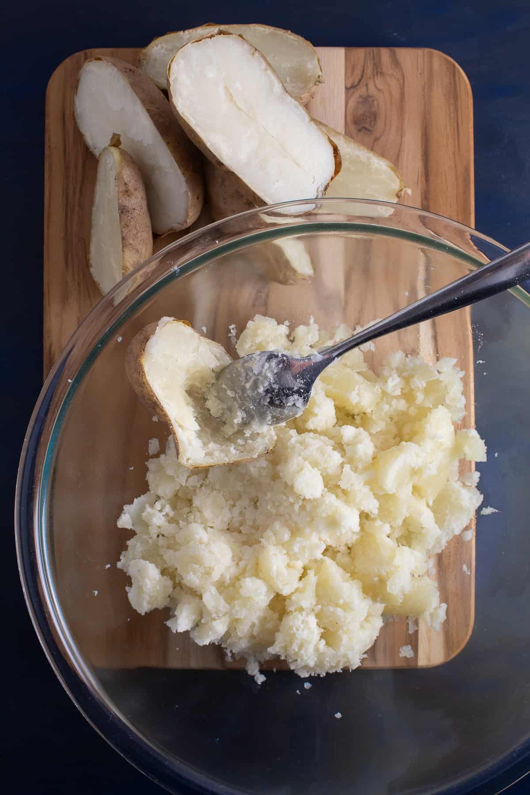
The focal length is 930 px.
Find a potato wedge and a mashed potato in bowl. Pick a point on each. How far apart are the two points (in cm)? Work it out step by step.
Potato wedge: at (249, 120), depth ≈ 51.1 cm
Mashed potato in bowl: at (312, 516), depth ≈ 49.3 cm
Difference in the image plane ≈ 21.7 cm
Depth difference = 51.1 - 49.3 = 1.8 cm
Distance = sqrt(difference in the image plane^2 + depth difference^2) = sqrt(21.7^2 + 1.8^2) = 21.8 cm
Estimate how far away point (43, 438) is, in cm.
51.4
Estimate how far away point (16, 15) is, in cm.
61.3
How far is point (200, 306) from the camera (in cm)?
54.0
